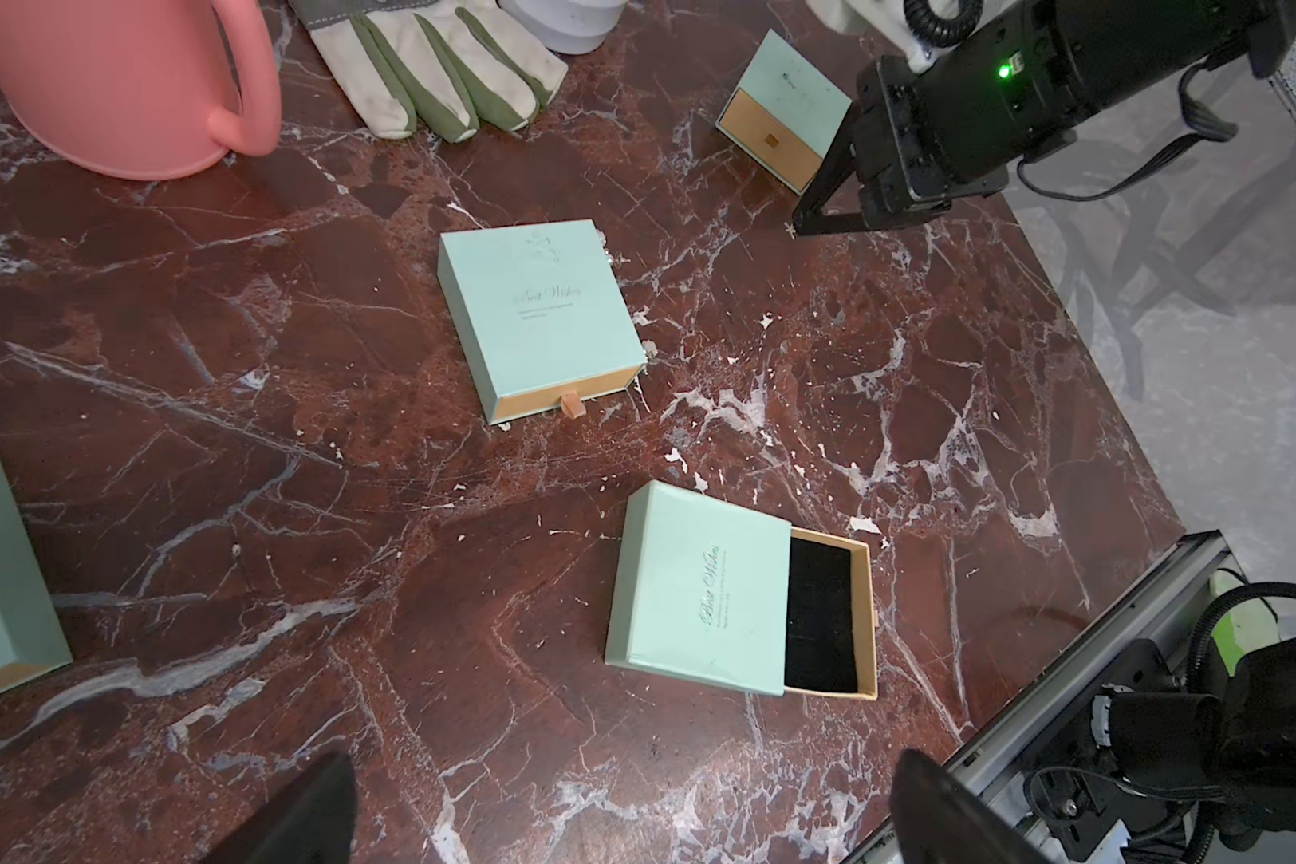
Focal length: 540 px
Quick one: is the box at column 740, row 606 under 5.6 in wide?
yes
